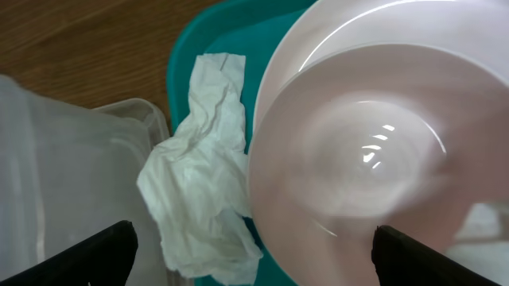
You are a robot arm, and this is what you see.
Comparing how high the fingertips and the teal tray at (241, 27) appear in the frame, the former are lower.
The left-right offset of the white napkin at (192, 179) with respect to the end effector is 38mm left.
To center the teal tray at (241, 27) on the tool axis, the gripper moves 9mm left and 66mm up.
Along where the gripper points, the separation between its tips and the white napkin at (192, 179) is 61mm.
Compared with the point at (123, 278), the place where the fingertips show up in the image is higher.
